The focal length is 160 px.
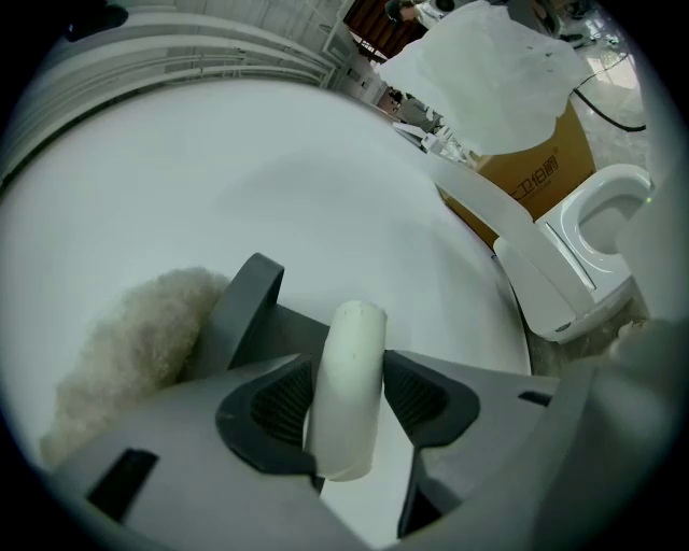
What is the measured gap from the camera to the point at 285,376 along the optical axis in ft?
0.202

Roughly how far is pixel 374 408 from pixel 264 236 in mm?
194

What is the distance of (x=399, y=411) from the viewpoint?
7.1 cm

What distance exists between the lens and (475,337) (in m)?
0.289

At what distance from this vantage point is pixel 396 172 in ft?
1.438

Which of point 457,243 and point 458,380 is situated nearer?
point 458,380

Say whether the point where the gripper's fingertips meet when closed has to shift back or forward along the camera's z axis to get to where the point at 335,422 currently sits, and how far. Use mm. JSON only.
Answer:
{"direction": "back", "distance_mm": 38}

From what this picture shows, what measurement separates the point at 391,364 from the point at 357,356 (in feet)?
0.067

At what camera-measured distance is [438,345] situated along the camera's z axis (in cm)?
22.6

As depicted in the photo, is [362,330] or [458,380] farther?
[362,330]

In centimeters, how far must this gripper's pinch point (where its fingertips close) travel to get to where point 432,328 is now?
18.2

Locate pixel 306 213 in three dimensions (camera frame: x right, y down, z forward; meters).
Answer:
(-0.059, -0.083, 0.218)

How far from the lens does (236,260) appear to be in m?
0.149

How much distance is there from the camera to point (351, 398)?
7.9 cm

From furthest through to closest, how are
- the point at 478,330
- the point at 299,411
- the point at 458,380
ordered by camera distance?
1. the point at 478,330
2. the point at 299,411
3. the point at 458,380

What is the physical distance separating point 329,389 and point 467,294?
0.395 m

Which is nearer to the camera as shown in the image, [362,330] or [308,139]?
[362,330]

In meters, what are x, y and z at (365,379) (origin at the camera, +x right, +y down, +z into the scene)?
(0.010, 0.063, 0.085)

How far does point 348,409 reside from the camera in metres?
0.076

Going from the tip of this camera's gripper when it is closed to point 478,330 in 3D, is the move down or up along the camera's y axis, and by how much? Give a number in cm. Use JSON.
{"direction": "down", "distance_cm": 8.3}

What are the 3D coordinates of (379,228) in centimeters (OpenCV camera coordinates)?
(5.6, -7.8, 28.1)

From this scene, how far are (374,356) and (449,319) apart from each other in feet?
0.811

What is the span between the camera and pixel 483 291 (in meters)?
0.399

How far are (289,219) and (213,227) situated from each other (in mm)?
93

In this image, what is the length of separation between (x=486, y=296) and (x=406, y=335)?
0.378 metres

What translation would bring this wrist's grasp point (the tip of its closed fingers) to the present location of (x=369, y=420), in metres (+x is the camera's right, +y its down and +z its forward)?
(0.005, 0.036, -0.033)

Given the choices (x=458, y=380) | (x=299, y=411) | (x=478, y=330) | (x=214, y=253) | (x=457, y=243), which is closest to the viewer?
(x=458, y=380)
